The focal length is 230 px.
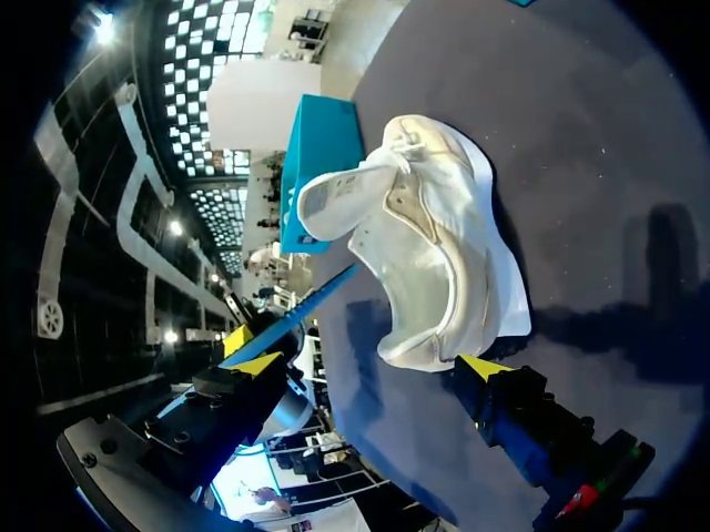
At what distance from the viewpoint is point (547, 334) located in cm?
14.5

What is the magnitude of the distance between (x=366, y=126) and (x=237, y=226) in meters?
7.905

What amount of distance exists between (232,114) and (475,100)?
631.5 centimetres

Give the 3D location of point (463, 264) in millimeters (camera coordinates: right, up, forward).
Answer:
(60, 5, 143)

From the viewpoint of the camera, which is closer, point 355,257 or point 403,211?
point 403,211

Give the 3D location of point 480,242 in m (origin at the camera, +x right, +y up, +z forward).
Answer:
(0.082, 0.022, 0.159)

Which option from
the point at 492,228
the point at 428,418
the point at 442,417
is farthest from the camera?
the point at 428,418

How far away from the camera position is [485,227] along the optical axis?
170mm

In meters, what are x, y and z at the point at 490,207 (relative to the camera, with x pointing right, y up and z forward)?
(0.111, 0.060, 0.190)

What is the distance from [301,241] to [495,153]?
0.542m

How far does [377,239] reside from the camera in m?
0.208

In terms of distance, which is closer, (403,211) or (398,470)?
(403,211)

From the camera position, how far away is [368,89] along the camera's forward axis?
41.8cm

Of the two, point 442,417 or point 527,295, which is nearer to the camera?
point 527,295

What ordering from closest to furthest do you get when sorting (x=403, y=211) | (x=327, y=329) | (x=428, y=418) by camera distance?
(x=403, y=211)
(x=428, y=418)
(x=327, y=329)

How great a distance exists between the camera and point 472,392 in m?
0.083

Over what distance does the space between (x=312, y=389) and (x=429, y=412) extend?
3.171 m

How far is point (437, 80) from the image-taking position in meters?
0.231

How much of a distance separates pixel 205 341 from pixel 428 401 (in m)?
8.064

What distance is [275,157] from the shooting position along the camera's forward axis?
20.502ft

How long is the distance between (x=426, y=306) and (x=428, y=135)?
16.4cm

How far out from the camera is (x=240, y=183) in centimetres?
628.0

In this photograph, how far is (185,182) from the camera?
545.5cm
